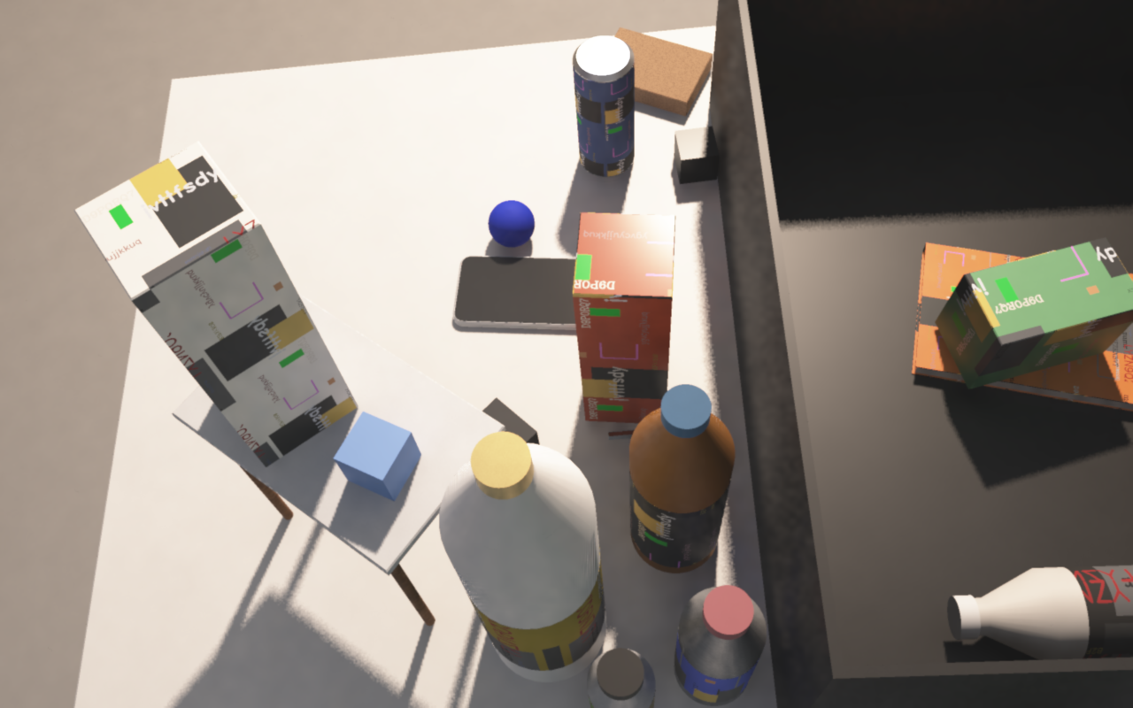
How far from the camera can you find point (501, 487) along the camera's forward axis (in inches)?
19.61

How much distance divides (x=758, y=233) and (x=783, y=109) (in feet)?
1.067

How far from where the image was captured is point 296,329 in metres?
0.565

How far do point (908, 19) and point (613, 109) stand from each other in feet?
0.917

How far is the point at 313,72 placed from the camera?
1070 mm

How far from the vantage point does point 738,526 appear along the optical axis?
0.804 metres

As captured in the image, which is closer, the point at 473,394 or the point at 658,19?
the point at 473,394

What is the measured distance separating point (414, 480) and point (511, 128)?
48.7 centimetres

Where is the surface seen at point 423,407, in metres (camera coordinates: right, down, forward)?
(-0.092, 0.034, 0.661)

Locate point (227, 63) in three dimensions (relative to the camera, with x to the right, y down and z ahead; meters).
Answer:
(-0.766, -0.658, 2.327)

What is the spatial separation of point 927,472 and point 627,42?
516mm

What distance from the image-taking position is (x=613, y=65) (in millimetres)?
868

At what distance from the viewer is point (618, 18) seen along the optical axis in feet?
7.622

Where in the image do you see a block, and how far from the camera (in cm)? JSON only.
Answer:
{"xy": [696, 155], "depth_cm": 94.1}

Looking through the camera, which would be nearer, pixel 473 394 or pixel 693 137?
pixel 473 394

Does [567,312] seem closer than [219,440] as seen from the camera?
No

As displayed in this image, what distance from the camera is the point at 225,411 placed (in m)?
0.578

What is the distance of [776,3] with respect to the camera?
90.1 cm
